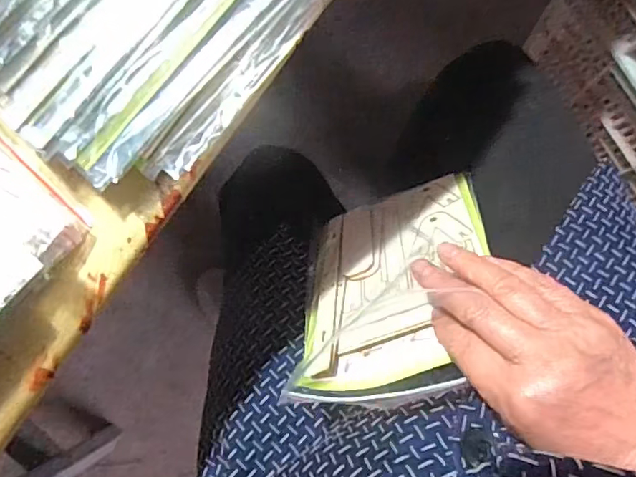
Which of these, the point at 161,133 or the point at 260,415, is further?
the point at 260,415

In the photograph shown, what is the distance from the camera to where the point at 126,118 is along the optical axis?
230 millimetres

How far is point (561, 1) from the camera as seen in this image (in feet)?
2.244

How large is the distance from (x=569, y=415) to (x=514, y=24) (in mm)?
963

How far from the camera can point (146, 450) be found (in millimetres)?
1008

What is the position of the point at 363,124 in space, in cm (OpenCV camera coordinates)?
(8.8, -22.0, 102.7)

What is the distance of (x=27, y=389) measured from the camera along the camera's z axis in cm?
25.7

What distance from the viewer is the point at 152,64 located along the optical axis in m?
0.228

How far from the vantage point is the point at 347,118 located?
1.010m

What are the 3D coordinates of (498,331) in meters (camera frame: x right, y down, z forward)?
(0.091, 0.047, 0.275)

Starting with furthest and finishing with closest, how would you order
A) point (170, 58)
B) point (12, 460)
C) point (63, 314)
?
point (12, 460)
point (63, 314)
point (170, 58)

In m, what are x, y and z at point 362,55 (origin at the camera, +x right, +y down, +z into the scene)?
(0.084, -0.345, 0.995)

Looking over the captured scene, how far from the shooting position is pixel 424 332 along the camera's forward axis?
345 mm

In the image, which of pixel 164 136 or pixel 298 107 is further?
pixel 298 107

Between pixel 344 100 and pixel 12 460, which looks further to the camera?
pixel 344 100

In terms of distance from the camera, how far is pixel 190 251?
99.9cm

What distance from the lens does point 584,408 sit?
25.7 centimetres

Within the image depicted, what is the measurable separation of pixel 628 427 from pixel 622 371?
0.025m

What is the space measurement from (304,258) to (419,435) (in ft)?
0.641

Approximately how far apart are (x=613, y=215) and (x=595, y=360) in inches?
7.65

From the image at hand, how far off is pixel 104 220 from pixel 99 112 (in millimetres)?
60

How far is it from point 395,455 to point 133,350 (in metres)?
0.790

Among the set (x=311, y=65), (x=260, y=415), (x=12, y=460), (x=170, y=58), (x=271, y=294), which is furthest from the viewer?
(x=311, y=65)
